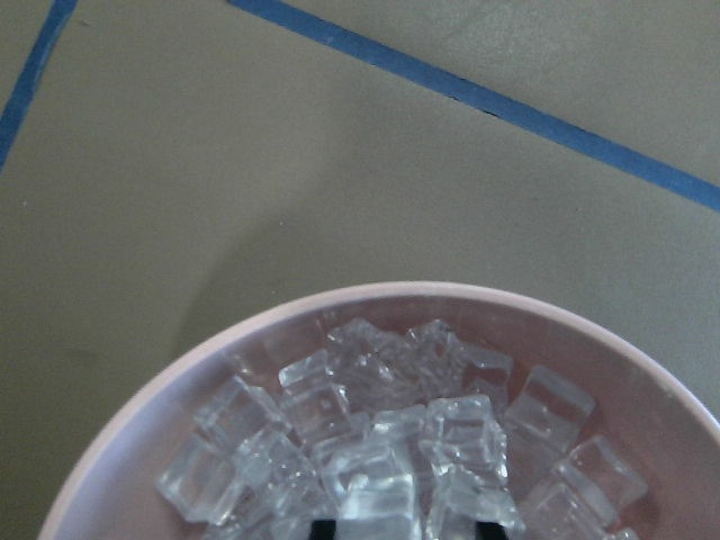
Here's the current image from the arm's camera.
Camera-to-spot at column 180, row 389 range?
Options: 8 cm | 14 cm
14 cm
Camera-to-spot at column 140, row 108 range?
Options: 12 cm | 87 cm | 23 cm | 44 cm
23 cm
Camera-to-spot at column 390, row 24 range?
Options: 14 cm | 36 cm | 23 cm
23 cm
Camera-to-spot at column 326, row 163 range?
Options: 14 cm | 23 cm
23 cm
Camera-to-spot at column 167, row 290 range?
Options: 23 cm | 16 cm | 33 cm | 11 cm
23 cm
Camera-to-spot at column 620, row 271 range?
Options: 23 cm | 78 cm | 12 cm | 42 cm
23 cm
